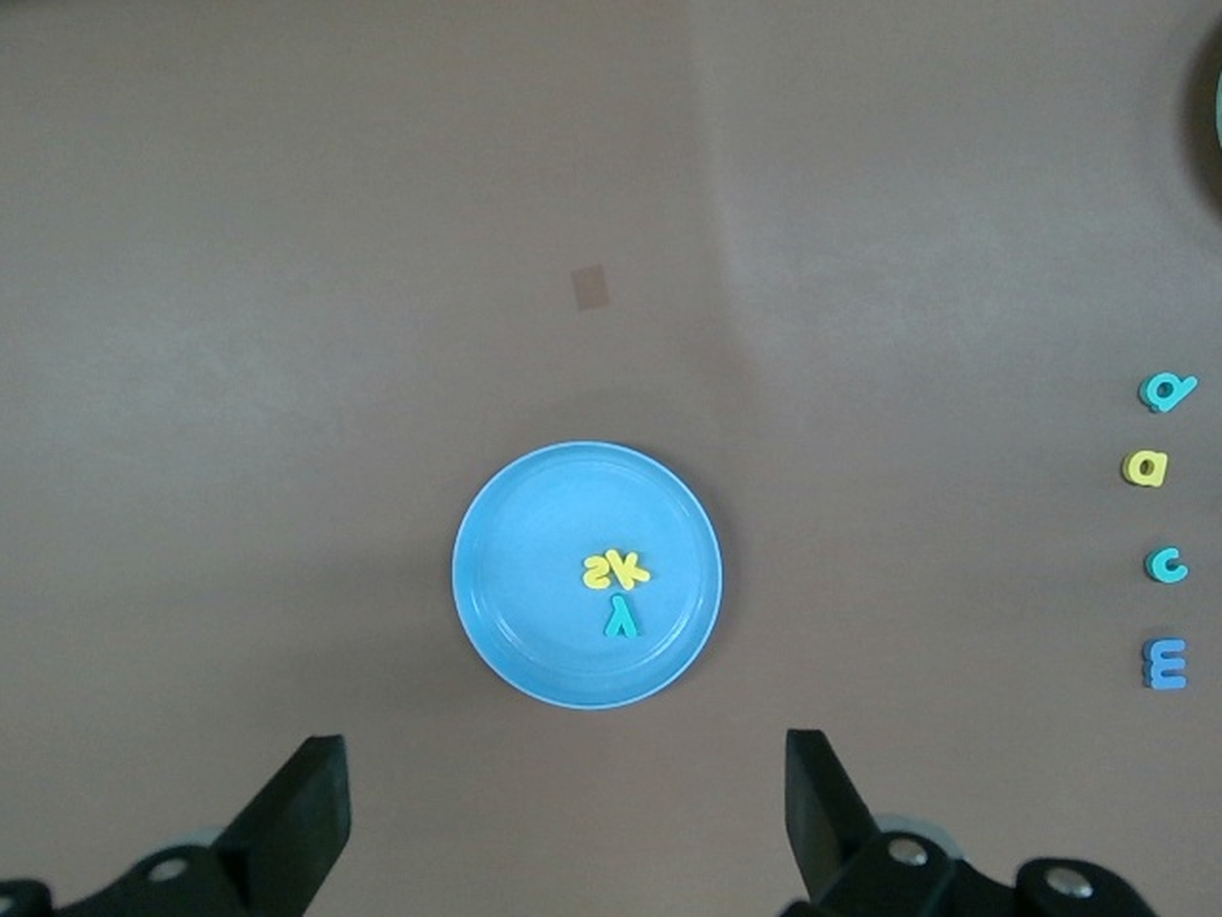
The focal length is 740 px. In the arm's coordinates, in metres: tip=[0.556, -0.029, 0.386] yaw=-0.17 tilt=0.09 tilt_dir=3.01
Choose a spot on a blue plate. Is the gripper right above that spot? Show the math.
Blue plate: at (587, 625)
Going straight down, the gripper lands at: (648, 502)
Offset right in the image ≈ -0.048 m
Offset up in the image ≈ -0.092 m
Image right, in the arm's axes = (cos(yaw), sin(yaw)) = (cos(-0.17), sin(-0.17)) = (0.986, -0.169)
Image up, in the arm's axes = (-sin(yaw), cos(yaw)) = (0.169, 0.986)
Move = offset right × image right + offset up × image up = -0.048 × (0.986, -0.169) + (-0.092) × (0.169, 0.986) = (-0.063, -0.083) m
Goal = tip + move = (0.556, -0.029) + (-0.063, -0.083) = (0.493, -0.112) m
Length of the move = √((-0.063)² + (-0.083)²) = 0.104 m
Lined up (within 0.02 m)? 0.104 ≥ 0.02, so no
